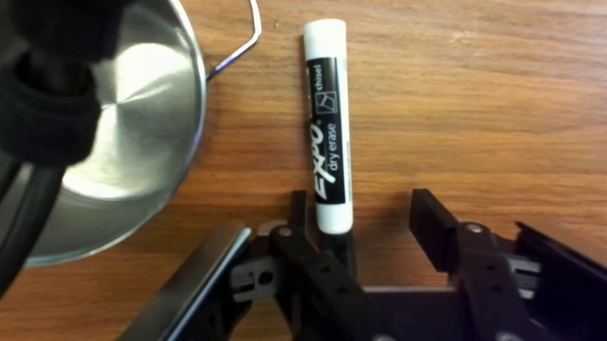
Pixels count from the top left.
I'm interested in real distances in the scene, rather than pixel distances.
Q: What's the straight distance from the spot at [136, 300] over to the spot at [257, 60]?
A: Approximately 13 cm.
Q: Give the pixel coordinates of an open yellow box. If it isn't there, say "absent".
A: absent
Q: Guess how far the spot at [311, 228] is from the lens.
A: It's roughly 17 cm from the lens.
